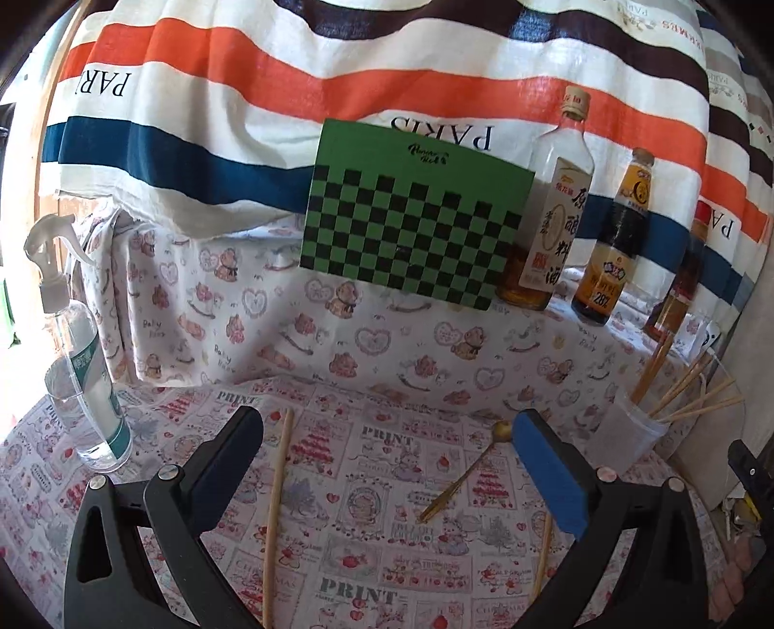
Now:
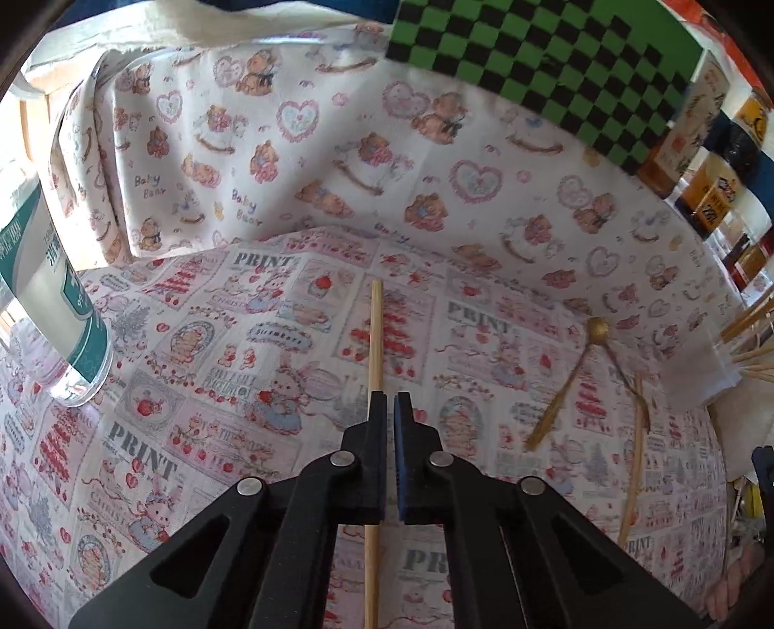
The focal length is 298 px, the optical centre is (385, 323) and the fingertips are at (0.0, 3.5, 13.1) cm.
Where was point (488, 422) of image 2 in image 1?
[386, 504]
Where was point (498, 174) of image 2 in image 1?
[386, 333]
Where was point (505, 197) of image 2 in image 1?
[395, 348]
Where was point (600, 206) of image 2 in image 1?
[472, 338]
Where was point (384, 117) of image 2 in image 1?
[307, 302]
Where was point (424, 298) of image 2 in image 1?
[344, 424]
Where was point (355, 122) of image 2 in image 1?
[289, 307]
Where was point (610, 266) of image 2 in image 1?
[497, 379]
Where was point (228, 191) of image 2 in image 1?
[211, 345]
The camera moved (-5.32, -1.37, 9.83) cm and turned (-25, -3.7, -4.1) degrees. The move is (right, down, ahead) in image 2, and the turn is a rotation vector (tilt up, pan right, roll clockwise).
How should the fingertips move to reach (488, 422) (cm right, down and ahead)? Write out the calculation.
Match in image 1: (386, 504)
Lens distortion: too large to triangulate
Estimated depth ≈ 16.6 cm
Right of the camera ≈ 6.3 cm
Down from the camera ≈ 6.0 cm
From the fingertips = (right, down, depth) − fingertips = (6.3, 6.0, 16.6) − (0.0, 3.5, 13.1) = (6.3, 2.5, 3.5) cm
Would closing now pinch that exact spot? no
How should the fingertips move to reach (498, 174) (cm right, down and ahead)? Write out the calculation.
Match in image 1: (386, 333)
Lens distortion: too large to triangulate
Estimated depth ≈ 17.5 cm
Right of the camera ≈ 7.7 cm
Down from the camera ≈ -10.2 cm
From the fingertips = (right, down, depth) − fingertips = (7.7, -10.2, 17.5) − (0.0, 3.5, 13.1) = (7.7, -13.7, 4.4) cm
Would closing now pinch that exact spot? no
